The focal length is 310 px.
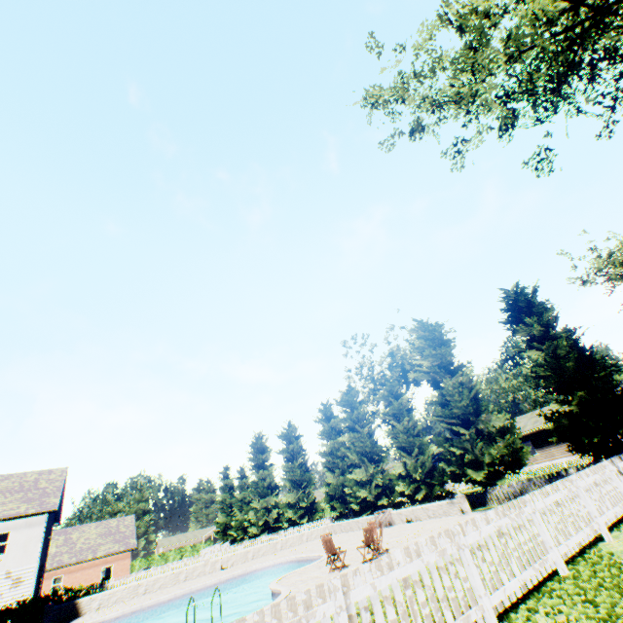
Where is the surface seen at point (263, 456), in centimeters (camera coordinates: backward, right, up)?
(-4384, -678, -2035)

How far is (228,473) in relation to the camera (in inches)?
2154

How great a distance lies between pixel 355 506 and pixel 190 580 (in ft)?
44.9

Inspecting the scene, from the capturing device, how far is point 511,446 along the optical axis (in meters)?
19.5

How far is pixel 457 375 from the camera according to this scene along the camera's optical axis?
2339 centimetres

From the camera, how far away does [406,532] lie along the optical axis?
17.0 meters

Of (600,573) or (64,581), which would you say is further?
(64,581)

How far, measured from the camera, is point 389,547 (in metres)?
14.0

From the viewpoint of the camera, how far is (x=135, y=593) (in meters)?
20.1

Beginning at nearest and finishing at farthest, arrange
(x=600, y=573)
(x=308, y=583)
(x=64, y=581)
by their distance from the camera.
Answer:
(x=600, y=573)
(x=308, y=583)
(x=64, y=581)

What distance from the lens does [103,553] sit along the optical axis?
1588 inches

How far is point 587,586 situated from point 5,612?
31.0 m

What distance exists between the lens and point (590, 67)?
1192 cm

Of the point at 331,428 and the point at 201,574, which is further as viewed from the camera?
the point at 331,428

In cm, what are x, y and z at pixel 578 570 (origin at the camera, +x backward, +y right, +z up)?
(-617, 529, -514)

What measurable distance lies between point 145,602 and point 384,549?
1435 cm

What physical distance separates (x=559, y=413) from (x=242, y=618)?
2230 centimetres

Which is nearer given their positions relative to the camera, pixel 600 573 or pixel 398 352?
pixel 600 573

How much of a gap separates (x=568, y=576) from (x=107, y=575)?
6347 centimetres

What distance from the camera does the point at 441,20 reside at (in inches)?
480

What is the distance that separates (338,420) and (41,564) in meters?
27.7

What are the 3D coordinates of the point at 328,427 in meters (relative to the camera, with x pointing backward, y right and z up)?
(-34.38, 1.88, -12.84)

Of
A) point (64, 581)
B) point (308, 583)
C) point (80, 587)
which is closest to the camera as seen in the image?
point (308, 583)
